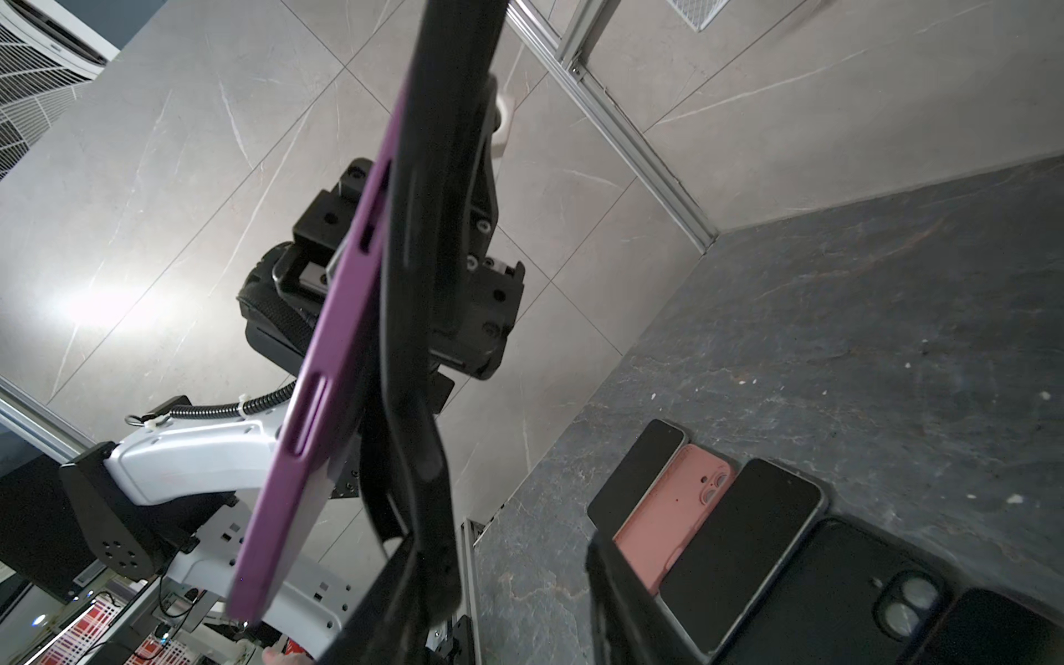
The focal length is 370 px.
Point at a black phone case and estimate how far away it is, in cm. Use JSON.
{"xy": [663, 437], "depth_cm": 44.9}
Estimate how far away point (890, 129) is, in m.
0.414
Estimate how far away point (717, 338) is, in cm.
50.8
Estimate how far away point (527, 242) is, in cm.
72.2
